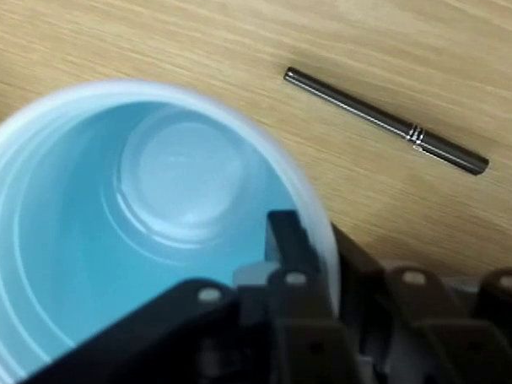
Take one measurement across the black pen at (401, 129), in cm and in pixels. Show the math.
Physical size ≈ 13.6 cm
Edges: (285, 73), (485, 170)
Size in pixels = sqrt((485 - 285)^2 + (170 - 73)^2) = 222 px
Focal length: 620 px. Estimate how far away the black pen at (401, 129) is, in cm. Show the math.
Depth = focal length * physical size / size in pixels = 620 * 13.6 / 222 = 38.0 cm
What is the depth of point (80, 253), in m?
0.217
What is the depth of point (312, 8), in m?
0.380
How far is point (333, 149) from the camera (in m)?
0.404
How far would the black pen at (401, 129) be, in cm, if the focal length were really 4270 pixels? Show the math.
Depth = focal length * physical size / size in pixels = 4270 * 13.6 / 222 = 261.6 cm
